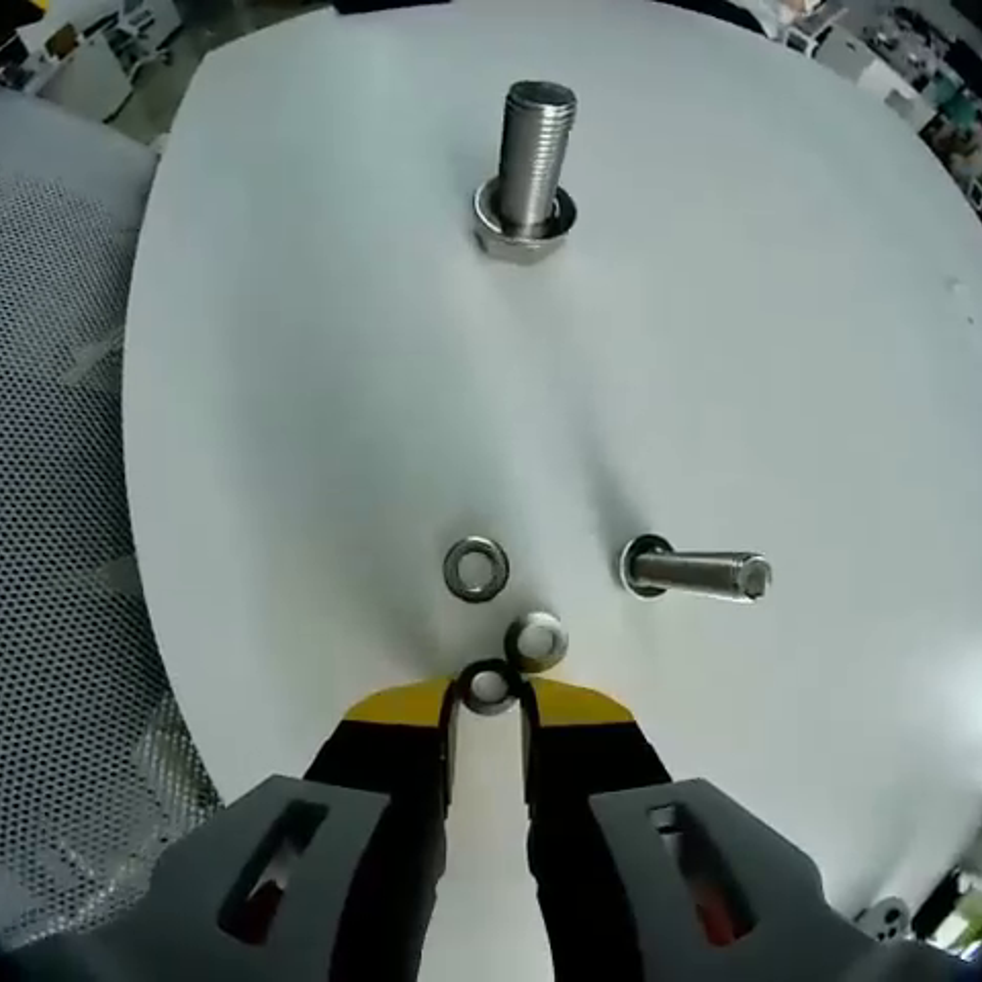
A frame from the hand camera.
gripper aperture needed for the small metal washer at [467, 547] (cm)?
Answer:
1.9
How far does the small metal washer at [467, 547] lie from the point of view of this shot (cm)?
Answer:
13.1
